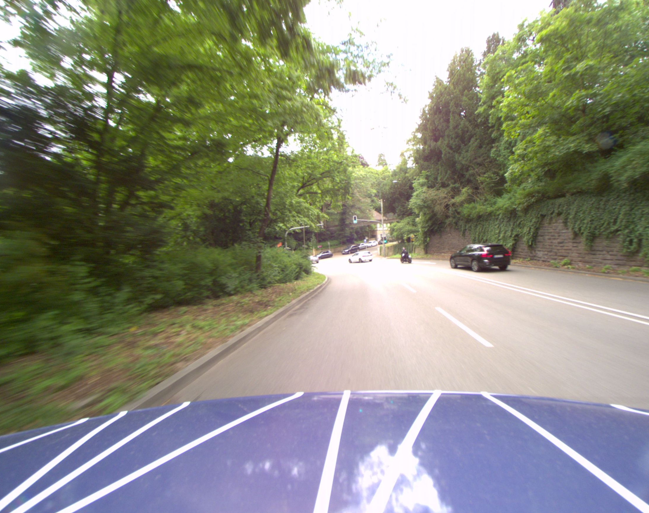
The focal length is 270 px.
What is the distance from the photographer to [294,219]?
55.0 ft

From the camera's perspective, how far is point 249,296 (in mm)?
9851

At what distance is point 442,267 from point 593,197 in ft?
32.5

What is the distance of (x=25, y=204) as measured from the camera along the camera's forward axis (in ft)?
19.4

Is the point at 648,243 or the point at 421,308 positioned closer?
the point at 421,308

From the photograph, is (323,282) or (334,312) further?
(323,282)

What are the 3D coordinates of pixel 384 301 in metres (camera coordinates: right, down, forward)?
(2.13, 1.55, 9.03)

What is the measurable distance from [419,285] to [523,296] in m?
4.54

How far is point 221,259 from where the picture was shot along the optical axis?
10.3 meters

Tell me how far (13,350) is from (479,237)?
83.1ft

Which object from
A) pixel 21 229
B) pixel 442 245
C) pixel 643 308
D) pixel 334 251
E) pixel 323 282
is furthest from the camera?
pixel 334 251

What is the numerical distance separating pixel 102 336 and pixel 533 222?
20398mm

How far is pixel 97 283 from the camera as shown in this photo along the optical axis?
6.36 m

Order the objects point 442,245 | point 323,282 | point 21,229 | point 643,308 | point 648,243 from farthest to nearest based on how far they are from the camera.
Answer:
point 442,245
point 323,282
point 648,243
point 643,308
point 21,229

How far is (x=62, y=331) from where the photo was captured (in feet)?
15.2

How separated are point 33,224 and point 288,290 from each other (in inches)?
309

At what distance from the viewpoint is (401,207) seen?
4303cm

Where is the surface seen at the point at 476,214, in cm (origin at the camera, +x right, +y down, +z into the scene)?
(1287, -355, 2140)

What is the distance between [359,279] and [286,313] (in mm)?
11020

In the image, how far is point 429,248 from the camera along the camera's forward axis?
102 feet

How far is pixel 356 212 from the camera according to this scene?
2877 inches

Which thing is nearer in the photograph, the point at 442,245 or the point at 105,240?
the point at 105,240

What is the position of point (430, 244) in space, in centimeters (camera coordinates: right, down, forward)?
(1252, -136, 3013)
